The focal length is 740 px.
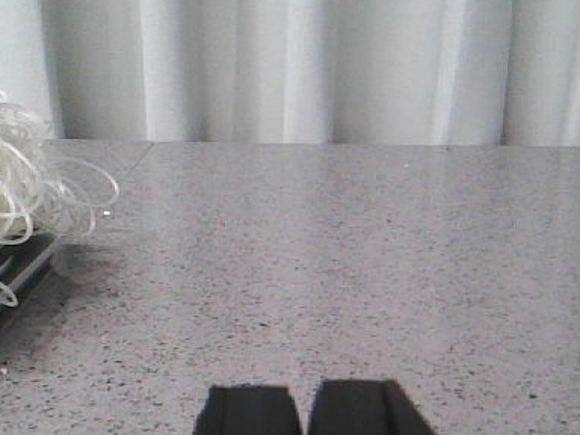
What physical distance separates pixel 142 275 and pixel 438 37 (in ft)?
1.321

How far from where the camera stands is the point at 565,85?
70.1 cm

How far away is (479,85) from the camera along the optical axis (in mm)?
693

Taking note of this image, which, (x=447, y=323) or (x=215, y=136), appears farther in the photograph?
(x=215, y=136)

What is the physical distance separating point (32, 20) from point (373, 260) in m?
0.408

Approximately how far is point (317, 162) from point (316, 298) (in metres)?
0.266

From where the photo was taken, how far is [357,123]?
0.723 meters

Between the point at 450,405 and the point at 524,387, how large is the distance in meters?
0.036

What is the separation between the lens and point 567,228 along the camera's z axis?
492 mm

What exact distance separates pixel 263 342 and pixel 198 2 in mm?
418

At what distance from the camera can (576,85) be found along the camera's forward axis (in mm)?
691

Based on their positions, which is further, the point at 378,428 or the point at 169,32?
the point at 169,32

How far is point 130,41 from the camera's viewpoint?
70.9 cm

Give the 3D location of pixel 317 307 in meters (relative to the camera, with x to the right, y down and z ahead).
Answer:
(0.014, 0.046, 0.380)

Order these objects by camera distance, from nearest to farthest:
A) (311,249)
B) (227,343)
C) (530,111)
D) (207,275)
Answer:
(227,343), (207,275), (311,249), (530,111)

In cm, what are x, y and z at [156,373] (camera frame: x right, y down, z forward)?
(-5.8, 6.8, 32.0)

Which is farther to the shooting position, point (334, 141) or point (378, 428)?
point (334, 141)

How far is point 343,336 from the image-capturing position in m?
0.353

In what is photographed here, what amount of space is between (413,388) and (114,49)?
503mm

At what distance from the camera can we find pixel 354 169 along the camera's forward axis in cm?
62.1

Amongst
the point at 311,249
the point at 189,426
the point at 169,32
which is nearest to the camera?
the point at 189,426

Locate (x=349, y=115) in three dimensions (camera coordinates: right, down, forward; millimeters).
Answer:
(58, -98, 720)

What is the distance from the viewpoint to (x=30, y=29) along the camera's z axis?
2.188 feet
